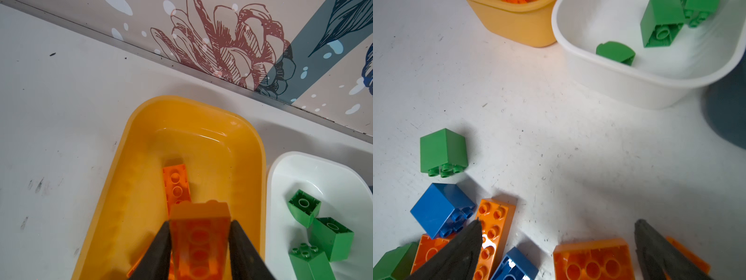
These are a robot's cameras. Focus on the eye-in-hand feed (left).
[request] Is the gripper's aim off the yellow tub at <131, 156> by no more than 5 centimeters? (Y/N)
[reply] N
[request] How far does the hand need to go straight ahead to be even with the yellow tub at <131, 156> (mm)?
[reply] 96
